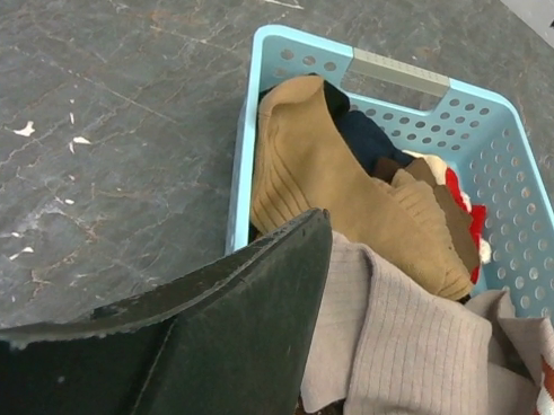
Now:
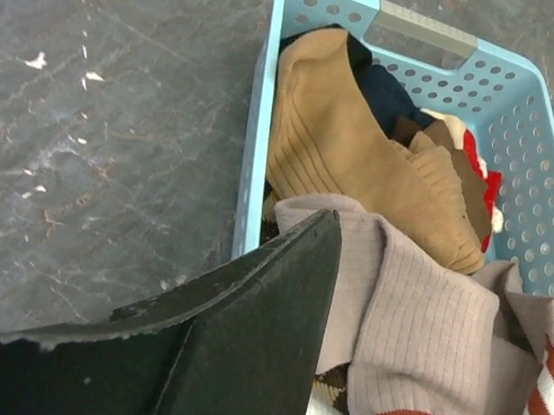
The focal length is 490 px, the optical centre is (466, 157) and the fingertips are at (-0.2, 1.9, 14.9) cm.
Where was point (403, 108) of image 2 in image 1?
[383, 150]
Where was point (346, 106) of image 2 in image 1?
[327, 148]
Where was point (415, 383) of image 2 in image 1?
out of view
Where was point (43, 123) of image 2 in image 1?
[31, 187]
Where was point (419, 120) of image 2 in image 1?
[399, 159]
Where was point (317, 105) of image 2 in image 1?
[299, 149]
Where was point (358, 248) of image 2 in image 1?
[345, 279]
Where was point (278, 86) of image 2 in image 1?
[258, 130]
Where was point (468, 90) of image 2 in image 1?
[446, 129]
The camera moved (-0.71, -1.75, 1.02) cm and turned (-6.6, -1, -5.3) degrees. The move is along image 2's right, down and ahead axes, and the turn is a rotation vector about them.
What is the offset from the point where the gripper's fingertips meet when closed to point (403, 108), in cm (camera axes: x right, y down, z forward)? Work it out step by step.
Match in image 1: (383, 150)
Lens distortion: small
Without the rotation = (383, 150) rotated by (6.6, 1, 5.3) degrees = (395, 86)
Disparity in y = 86 − 108 = -22 px
Pixels from centre = 86 − 157 = -71 px
Depth = (focal length × move down − pixels from centre × move ahead) / disparity = (490 × (-1.75) − (-71) × 1.02) / (-22) = (-857.5 − (-72.42)) / (-22) = -785.08 / (-22) = 35.7 cm
Right of the camera = (x − centre x) × depth / focal length = (403 − 466) × 35.7 / 490 = -4.6 cm
Down from the camera = (y − centre y) × depth / focal length = (108 − 157) × 35.7 / 490 = -3.6 cm
Offset = (right, down, depth) − fingertips = (-4.6, -3.6, 35.7) − (-0.2, 1.9, 14.9) = (-4.4, -5.5, 20.8) cm
If I closed now, would that point be between the fingertips? no
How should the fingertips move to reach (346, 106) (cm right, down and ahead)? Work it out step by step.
Match in image 1: (327, 148)
Lens distortion: small
Without the rotation = (327, 148) rotated by (6.6, 1, 5.3) degrees = (339, 79)
Disparity in y = 79 − 106 = -27 px
Pixels from centre = 79 − 157 = -78 px
Depth = (focal length × move down − pixels from centre × move ahead) / disparity = (490 × (-1.75) − (-78) × 1.02) / (-27) = (-857.5 − (-79.56)) / (-27) = -777.94 / (-27) = 28.8 cm
Right of the camera = (x − centre x) × depth / focal length = (346 − 466) × 28.8 / 490 = -7.1 cm
Down from the camera = (y − centre y) × depth / focal length = (106 − 157) × 28.8 / 490 = -3.0 cm
Offset = (right, down, depth) − fingertips = (-7.1, -3.0, 28.8) − (-0.2, 1.9, 14.9) = (-6.9, -4.9, 13.9) cm
If I closed now, would that point be between the fingertips? no
